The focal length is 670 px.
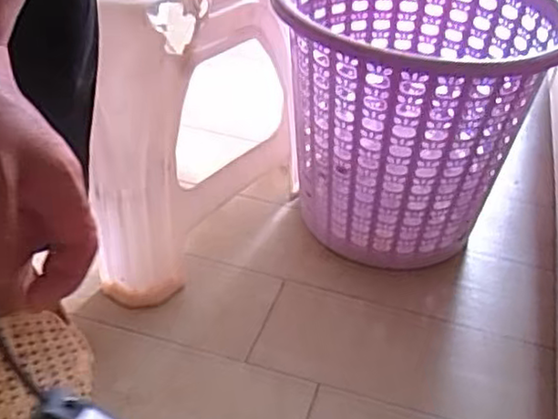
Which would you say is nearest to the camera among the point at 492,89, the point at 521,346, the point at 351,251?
the point at 492,89

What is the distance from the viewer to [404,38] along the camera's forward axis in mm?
768

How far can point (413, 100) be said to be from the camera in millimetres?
550

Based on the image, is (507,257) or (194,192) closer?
(194,192)

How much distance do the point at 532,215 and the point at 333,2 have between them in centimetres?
33.8

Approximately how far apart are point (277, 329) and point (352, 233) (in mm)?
124

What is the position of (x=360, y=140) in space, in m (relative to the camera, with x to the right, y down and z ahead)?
(0.073, -0.062, 0.597)

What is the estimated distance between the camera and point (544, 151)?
34.14 inches

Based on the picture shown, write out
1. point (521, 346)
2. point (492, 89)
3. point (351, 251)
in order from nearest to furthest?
1. point (492, 89)
2. point (521, 346)
3. point (351, 251)

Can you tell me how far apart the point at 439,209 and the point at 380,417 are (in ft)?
0.672

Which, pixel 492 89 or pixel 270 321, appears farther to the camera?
pixel 270 321

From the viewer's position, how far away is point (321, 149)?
2.104 ft

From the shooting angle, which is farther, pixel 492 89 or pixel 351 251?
pixel 351 251

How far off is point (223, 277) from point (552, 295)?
342mm

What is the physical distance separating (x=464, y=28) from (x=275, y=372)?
42.4 cm

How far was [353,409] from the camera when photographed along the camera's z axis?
1.843 feet

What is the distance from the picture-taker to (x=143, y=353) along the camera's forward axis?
598 millimetres

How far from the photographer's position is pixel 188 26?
58.0 centimetres

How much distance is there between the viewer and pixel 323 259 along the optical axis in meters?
0.709

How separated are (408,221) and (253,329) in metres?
0.181

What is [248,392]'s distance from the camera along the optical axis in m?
0.569

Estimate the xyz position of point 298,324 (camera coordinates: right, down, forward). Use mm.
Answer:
(19, 109, 636)

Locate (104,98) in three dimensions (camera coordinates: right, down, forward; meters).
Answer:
(-0.140, -0.090, 0.554)
